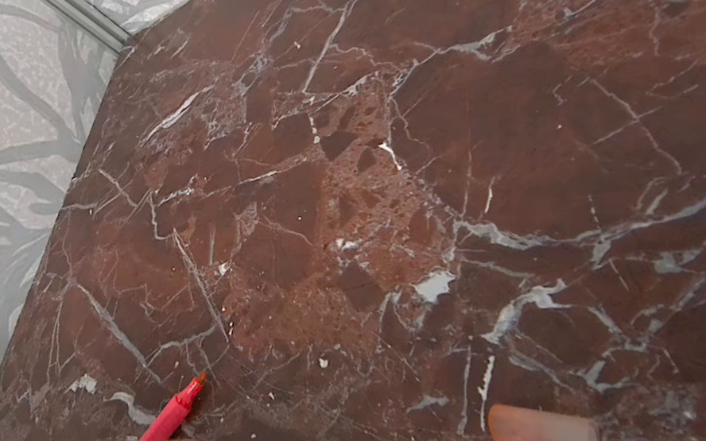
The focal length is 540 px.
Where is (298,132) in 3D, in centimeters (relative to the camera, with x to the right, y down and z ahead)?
(-4.6, -6.6, 43.9)

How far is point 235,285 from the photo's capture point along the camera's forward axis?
0.412m

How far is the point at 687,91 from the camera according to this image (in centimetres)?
30.1

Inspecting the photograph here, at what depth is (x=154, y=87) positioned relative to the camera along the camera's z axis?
636 millimetres

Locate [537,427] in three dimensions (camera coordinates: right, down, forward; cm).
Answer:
(6.7, 7.7, 26.3)

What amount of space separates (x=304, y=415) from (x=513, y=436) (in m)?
0.117

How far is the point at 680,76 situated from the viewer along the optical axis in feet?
0.998

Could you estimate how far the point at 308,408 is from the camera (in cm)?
33.8

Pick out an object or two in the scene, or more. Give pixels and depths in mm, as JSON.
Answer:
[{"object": "red pen", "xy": [169, 418], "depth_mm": 379}]

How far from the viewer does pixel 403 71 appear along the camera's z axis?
0.401 meters

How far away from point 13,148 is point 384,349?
61.7 centimetres

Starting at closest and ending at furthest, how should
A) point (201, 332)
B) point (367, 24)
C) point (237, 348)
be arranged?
point (237, 348)
point (201, 332)
point (367, 24)

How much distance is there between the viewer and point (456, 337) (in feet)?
1.017

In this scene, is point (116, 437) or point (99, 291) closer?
point (116, 437)

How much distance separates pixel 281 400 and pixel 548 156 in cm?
19.8

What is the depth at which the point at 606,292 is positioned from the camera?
284 millimetres

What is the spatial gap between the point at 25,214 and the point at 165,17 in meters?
0.337

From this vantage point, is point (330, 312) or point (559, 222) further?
point (330, 312)
